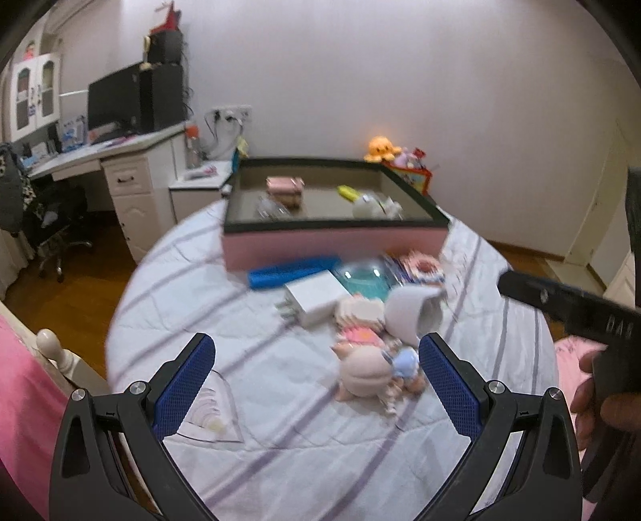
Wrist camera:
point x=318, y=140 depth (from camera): 129.8cm
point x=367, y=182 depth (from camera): 46.2cm
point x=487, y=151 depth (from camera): 125.8cm
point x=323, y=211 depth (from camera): 37.1cm
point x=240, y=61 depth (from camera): 97.4cm
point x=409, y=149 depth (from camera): 131.1cm
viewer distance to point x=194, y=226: 31.9cm
